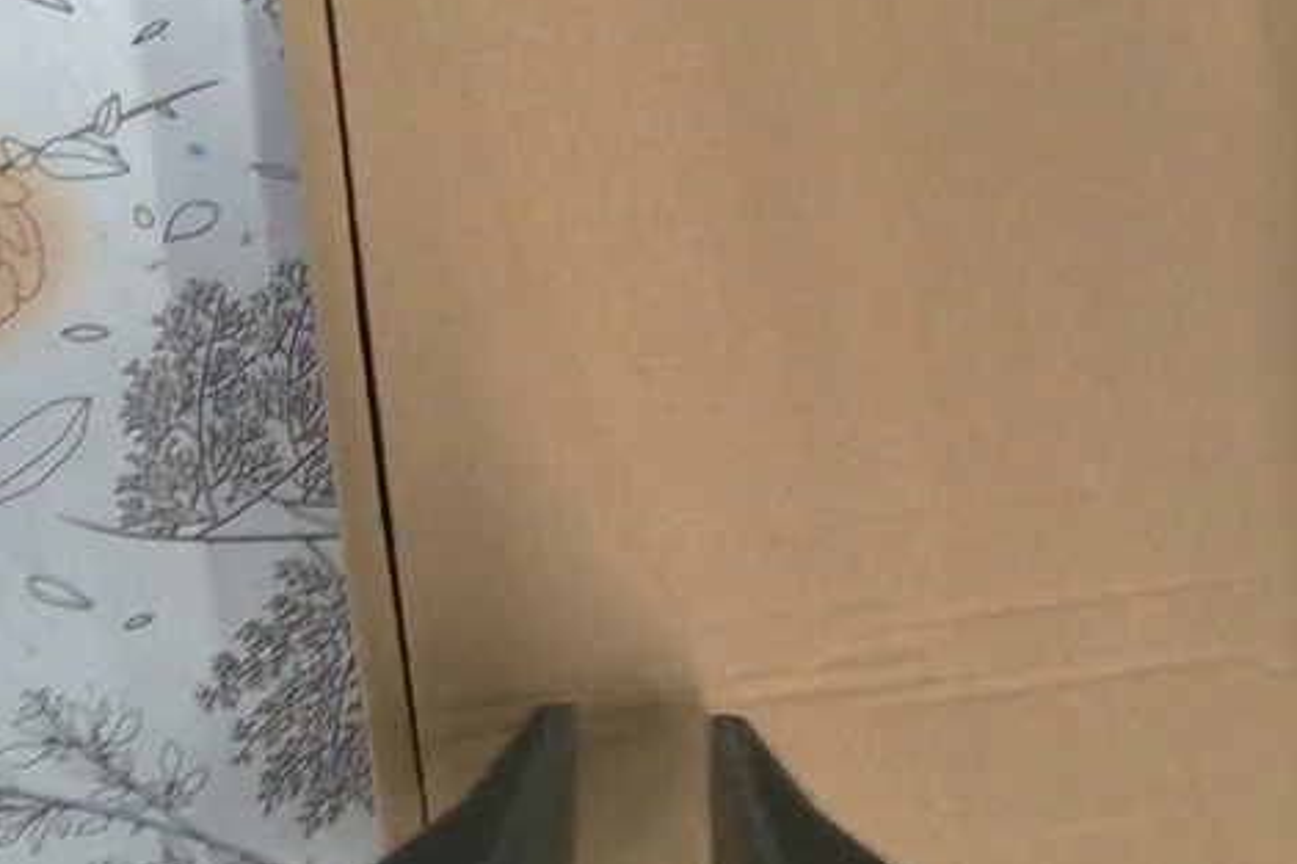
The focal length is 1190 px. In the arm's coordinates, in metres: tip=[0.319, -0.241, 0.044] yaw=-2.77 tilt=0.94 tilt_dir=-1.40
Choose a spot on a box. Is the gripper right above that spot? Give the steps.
Box: pixel (956, 379)
Where the gripper would land: (639, 733)
Offset right in the image ~ 0.045 m
Offset up in the image ~ 0.048 m
Image right, in the arm's axes = (cos(yaw), sin(yaw)) = (cos(-2.77), sin(-2.77)) = (-0.932, -0.363)
Image up, in the arm's axes = (-sin(yaw), cos(yaw)) = (0.363, -0.932)
Move = offset right * image right + offset up * image up = 0.045 * (-0.932, -0.363) + 0.048 * (0.363, -0.932) = (-0.025, -0.061) m
Goal = tip + move = (0.319, -0.241) + (-0.025, -0.061) = (0.294, -0.302) m
Length of the move = sqrt((-0.025)**2 + (-0.061)**2) = 0.066 m
Lined up (within 0.02 m)? 0.066 >= 0.02, so no
